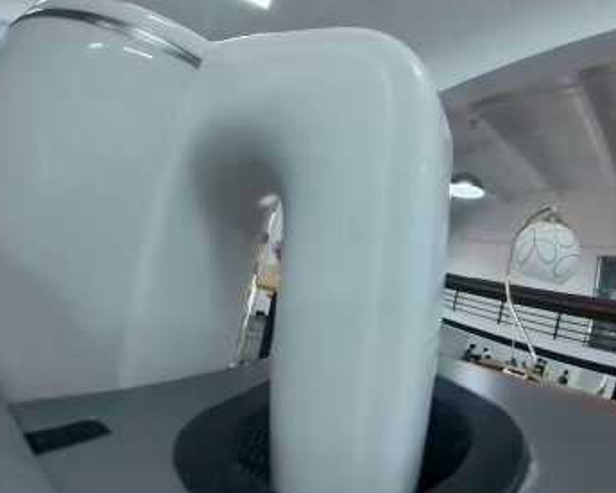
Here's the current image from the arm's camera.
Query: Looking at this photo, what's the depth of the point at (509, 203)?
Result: 5.70m
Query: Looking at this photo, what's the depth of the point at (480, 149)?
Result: 4.17m
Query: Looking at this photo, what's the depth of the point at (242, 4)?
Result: 2.54m
